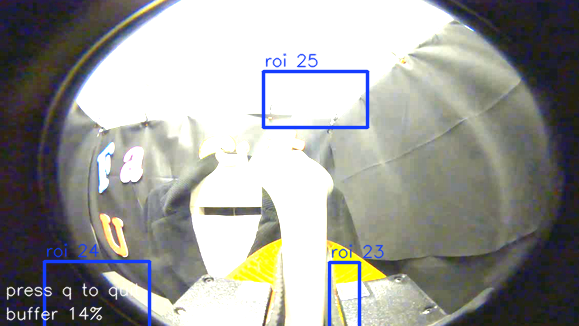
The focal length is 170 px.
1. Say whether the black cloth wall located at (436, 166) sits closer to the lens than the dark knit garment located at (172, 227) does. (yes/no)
no
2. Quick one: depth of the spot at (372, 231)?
487 millimetres
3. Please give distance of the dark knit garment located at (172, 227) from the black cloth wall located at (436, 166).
586 millimetres
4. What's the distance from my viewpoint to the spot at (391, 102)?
477 millimetres
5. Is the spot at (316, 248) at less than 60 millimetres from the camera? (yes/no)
no
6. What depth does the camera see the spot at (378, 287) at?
46 millimetres
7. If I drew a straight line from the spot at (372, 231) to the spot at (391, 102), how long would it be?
543 millimetres
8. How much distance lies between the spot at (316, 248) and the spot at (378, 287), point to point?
55 millimetres
